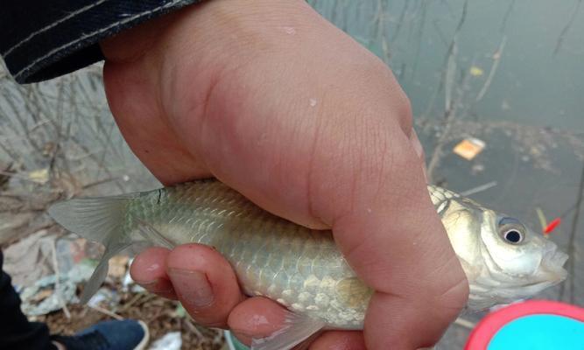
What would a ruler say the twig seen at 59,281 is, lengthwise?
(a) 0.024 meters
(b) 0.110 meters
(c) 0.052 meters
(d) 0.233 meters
(b)
